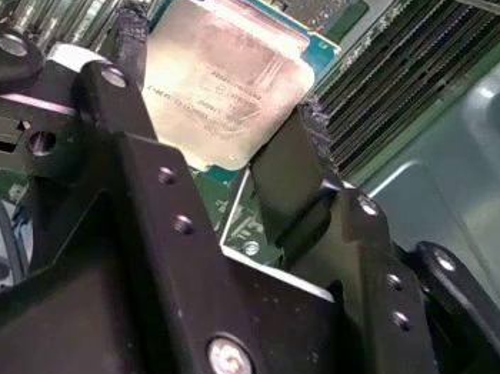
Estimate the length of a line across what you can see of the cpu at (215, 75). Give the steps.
Actual size ~ 4.2 cm
Edge pixels: (147, 35), (285, 117)
Size in pixels = sqrt((285 - 147)**2 + (117 - 35)**2) = 161 px
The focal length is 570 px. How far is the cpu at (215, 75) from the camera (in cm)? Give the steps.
Depth = focal length * actual size / size in pixels = 570 * 4.2 / 161 = 14.9 cm
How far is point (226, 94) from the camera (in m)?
0.145
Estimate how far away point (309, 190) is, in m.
0.130
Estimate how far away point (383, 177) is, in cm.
24.8
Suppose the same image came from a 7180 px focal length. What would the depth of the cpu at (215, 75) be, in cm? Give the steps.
Depth = focal length * actual size / size in pixels = 7180 * 4.2 / 161 = 187.3 cm
